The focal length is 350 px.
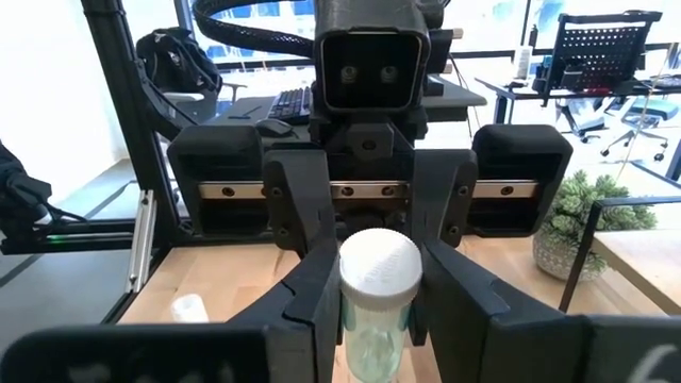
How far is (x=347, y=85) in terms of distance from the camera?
16.0 cm

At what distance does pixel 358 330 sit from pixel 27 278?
0.657 m

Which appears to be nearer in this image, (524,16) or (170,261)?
(170,261)

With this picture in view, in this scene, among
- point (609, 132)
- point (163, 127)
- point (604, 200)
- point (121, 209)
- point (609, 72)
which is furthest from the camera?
point (609, 132)

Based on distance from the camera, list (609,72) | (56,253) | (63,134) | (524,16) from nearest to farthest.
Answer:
1. (56,253)
2. (609,72)
3. (63,134)
4. (524,16)

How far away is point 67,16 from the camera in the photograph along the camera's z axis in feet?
9.055

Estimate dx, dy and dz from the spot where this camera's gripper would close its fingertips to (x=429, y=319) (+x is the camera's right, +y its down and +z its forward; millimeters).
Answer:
(10, 14, -22)

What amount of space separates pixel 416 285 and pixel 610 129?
13.227ft

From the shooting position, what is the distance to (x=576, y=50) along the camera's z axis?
6.107 ft

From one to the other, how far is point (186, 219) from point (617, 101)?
383.4 centimetres

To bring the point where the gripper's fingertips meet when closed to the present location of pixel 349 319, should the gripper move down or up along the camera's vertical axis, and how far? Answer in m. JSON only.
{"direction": "down", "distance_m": 0.020}

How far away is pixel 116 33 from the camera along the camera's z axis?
438 millimetres

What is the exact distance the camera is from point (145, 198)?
1.732 ft

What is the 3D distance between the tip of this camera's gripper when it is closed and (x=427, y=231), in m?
0.038

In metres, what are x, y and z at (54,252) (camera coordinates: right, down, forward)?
(-0.499, 0.105, 0.581)

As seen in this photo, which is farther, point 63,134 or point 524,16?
point 524,16

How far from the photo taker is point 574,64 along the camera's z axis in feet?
6.221

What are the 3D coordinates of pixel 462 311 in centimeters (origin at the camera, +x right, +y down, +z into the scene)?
(2.3, 2.4, 6.9)

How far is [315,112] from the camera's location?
0.176 metres

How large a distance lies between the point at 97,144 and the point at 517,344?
12.307 ft

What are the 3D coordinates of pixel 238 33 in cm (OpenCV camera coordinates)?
(-4.9, -7.2, 15.6)

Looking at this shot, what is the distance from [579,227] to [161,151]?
58.4cm

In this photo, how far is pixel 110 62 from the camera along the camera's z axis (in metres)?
0.450

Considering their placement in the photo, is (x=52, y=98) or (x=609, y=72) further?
(x=52, y=98)

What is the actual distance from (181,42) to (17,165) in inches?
82.84

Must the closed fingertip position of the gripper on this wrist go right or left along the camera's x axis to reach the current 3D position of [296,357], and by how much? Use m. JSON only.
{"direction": "left", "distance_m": 0.018}

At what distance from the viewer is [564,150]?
0.531 feet
